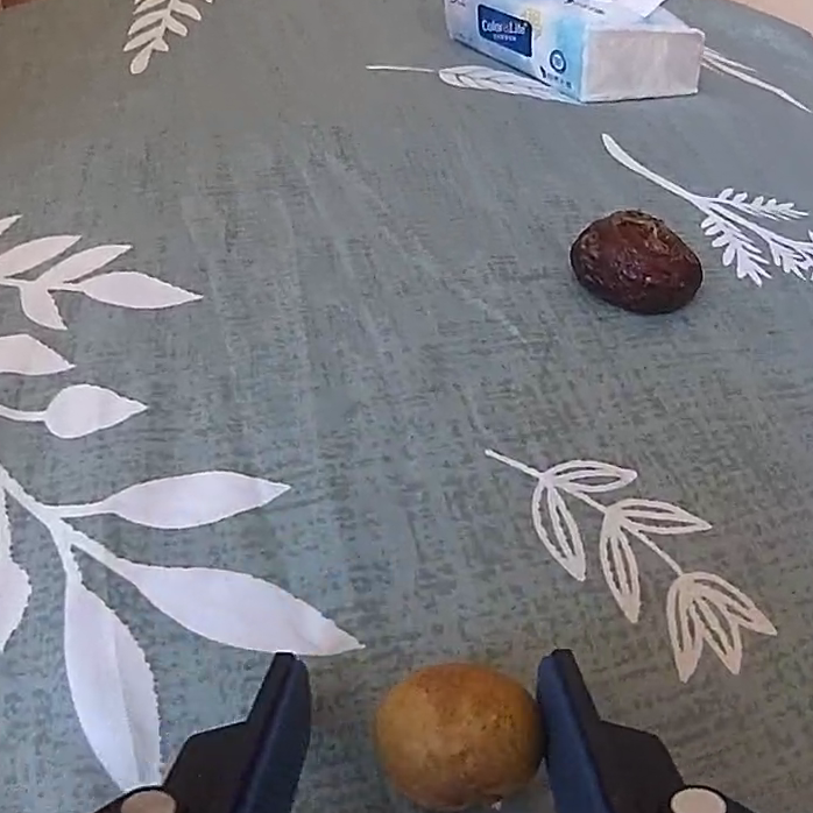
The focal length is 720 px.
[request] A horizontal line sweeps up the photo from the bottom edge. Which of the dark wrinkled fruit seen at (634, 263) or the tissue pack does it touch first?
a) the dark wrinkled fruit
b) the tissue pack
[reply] a)
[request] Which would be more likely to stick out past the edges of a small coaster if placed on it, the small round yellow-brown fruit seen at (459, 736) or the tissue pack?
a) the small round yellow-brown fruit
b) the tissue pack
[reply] b)
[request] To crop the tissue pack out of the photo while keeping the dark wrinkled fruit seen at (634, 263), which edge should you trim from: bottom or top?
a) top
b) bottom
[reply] a)
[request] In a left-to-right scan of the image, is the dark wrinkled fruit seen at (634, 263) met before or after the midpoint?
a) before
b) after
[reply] b)
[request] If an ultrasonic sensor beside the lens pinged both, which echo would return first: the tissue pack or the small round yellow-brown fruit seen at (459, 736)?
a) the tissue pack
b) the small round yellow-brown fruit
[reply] b)
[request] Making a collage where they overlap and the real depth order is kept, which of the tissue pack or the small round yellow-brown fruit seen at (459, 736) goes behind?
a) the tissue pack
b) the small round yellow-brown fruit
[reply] a)
